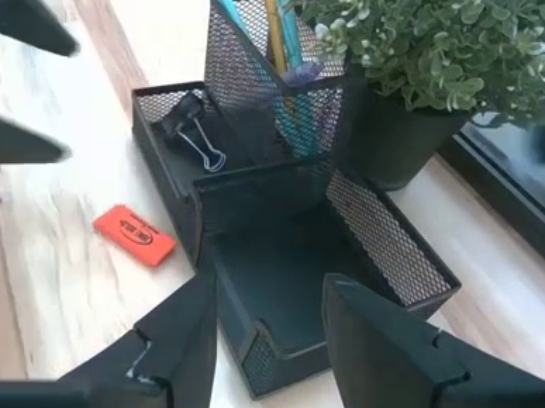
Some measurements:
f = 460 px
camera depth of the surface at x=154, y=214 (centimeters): 28.1
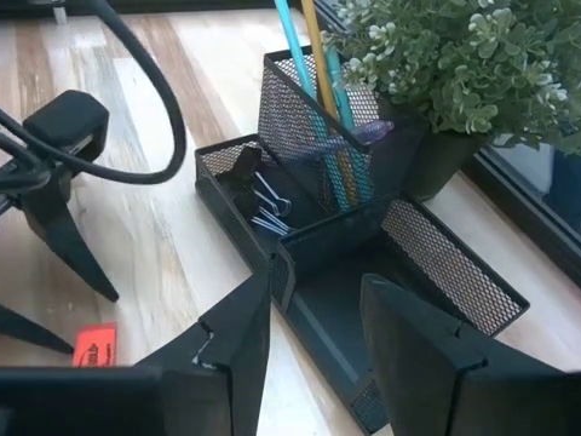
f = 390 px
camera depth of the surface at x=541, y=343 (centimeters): 26.2
